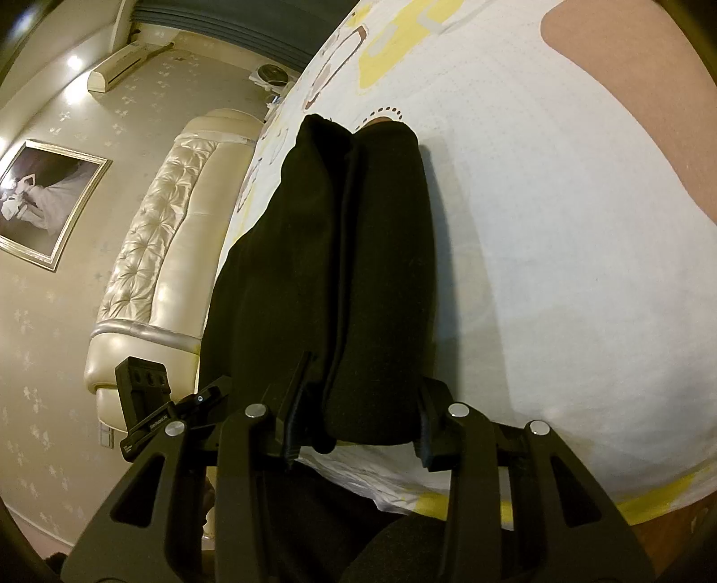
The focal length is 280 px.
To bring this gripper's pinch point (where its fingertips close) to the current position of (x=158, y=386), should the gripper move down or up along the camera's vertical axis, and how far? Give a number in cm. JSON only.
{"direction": "down", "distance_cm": 9.0}

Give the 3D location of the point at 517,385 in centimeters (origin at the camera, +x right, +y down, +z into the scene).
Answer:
(5.2, 3.1, 7.6)

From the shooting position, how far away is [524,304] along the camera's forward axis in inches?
3.21

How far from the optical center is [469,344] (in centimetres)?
9.7

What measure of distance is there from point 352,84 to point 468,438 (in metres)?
0.422

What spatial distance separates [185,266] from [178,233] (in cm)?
19.6

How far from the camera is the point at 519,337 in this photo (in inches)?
3.16

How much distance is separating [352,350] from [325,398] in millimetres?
20

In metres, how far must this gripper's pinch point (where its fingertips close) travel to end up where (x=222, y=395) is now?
0.179

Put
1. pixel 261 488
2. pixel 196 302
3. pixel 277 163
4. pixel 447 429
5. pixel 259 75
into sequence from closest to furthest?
pixel 261 488, pixel 447 429, pixel 277 163, pixel 196 302, pixel 259 75

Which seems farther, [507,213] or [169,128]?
[169,128]

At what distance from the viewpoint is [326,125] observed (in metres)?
0.145

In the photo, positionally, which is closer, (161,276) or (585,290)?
(585,290)

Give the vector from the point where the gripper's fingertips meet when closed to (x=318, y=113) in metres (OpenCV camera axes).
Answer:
(-0.073, -0.350, 0.287)

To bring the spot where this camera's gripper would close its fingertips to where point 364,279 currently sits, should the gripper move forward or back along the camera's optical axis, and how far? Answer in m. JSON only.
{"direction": "back", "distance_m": 0.021}

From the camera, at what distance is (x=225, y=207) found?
1.266m

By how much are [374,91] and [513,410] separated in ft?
0.992

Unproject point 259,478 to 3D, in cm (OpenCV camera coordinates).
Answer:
(-2.3, 4.4, 5.0)

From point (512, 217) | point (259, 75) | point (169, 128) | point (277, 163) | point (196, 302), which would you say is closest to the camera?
point (512, 217)

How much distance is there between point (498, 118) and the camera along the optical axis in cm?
10.4

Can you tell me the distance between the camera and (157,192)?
1.172m

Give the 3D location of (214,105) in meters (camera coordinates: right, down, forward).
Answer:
(-1.268, -1.623, 1.776)

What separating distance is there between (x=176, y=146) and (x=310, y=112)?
1.483m

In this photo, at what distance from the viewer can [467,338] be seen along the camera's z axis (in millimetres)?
98

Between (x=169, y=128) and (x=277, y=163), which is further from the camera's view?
(x=169, y=128)

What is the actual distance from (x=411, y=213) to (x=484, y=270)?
4.0 cm

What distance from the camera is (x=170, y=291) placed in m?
1.007
